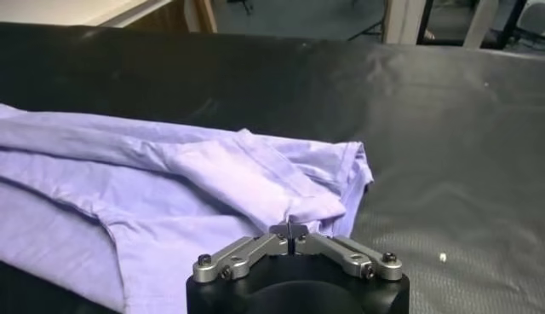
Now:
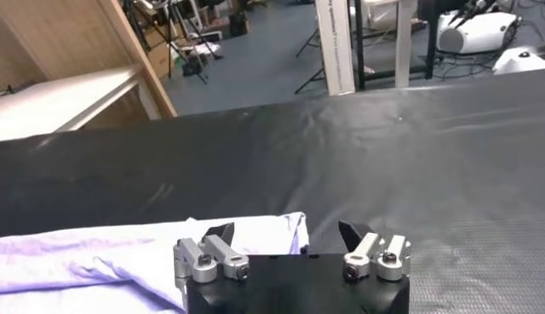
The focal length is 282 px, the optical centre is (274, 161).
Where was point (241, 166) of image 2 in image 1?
[295, 98]
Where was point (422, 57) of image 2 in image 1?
[496, 32]
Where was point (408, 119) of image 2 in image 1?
[494, 86]
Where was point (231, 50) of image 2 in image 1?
out of view
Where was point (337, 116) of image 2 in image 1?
[409, 67]
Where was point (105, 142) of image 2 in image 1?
[151, 46]
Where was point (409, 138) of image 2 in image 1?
[490, 107]
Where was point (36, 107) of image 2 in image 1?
out of view
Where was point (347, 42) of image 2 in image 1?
out of view
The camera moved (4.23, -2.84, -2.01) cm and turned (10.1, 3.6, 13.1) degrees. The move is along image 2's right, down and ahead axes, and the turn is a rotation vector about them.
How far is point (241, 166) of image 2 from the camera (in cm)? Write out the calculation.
Match in image 1: (295, 98)
Lens distortion: small
Corrected for the turn = (295, 98) rotated by (-10.1, -3.6, -13.1) degrees = (268, 147)
Shift in x = 268 − 241 = 27 px
Pixels from centre = 268 − 274 = -6 px
Depth = (focal length × move right − pixels from centre × move ahead) / shift = (282 × 4.23 − (-6) × (-2.01)) / 27 = (1192.86 − 12.06) / 27 = 1180.8 / 27 = 43.7 cm
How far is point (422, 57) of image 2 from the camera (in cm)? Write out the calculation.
Match in image 1: (496, 32)
Lens distortion: small
Corrected for the turn = (496, 32) rotated by (-10.1, -3.6, -13.1) degrees = (429, 53)
Shift in x = 429 − 422 = 7 px, too small to triangulate
Depth by eye ≈ 230.8 cm
